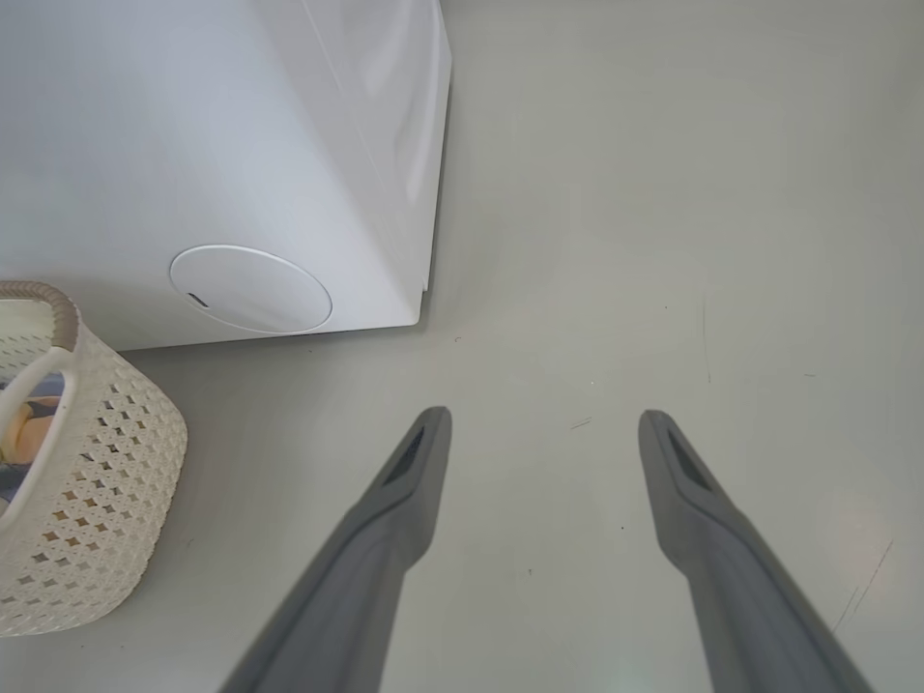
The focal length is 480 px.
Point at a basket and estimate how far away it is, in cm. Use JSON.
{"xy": [42, 568], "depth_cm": 24.0}
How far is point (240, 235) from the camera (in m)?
0.28
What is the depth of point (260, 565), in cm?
33.2
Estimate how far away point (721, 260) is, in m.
0.43
